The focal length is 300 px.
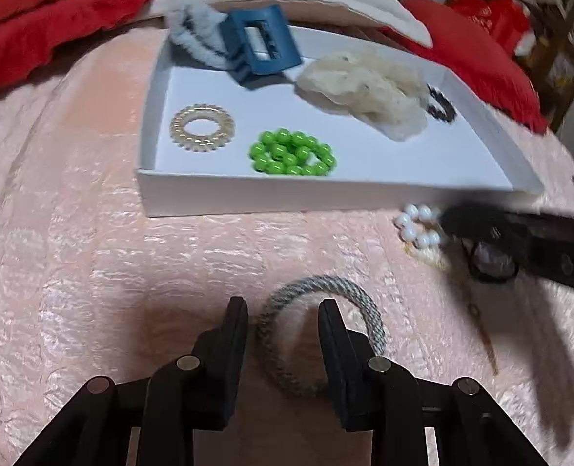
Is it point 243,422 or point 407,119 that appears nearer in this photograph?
point 243,422

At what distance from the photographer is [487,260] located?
0.540ft

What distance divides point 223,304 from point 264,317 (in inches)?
0.74

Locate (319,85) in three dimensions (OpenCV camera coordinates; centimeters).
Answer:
(2.5, -10.9, 20.3)

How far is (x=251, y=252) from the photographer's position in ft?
0.47

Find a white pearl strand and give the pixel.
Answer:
(417, 228)

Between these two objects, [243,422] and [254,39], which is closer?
[243,422]

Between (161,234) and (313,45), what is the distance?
0.25 meters

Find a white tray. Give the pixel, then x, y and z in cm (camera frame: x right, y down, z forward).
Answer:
(285,201), at (-0.1, -1.6, 15.2)

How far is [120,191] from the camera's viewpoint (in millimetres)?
143

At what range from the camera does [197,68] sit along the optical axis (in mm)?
224

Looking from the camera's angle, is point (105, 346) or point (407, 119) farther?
point (407, 119)

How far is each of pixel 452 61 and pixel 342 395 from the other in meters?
0.52

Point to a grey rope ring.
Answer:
(362, 303)

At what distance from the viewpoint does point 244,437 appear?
3.82 inches

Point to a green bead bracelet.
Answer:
(292,153)

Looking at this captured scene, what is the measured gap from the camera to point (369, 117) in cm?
22.1

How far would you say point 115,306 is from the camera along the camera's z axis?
0.369ft

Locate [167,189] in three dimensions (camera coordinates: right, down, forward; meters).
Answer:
(-0.053, -0.020, 0.125)

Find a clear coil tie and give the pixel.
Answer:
[202, 129]

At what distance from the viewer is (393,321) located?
5.48 inches

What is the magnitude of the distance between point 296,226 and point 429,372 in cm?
10.4
